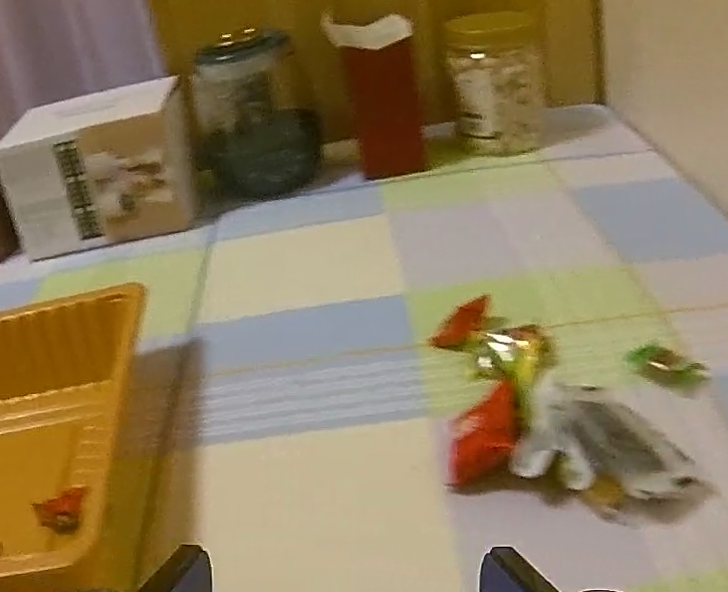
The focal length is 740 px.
The spot at pixel <369, 337> has a depth from the camera of 54.4 centimeters.
Between the spot at pixel <523, 485> and the spot at pixel <596, 580>, the more distant from the lens is the spot at pixel <523, 485>.
The distance from the spot at pixel <277, 319> to the spot at pixel <523, 485> is 25.8 centimeters.
The z-distance from the camera to the spot at pixel <166, 228> is 75.5 centimeters.
Measured from the camera, the closer of the spot at pixel <500, 564> and the spot at pixel <27, 73> is the spot at pixel <500, 564>.
The camera's distance to the spot at pixel <277, 319> comes out to 58.3 centimeters.
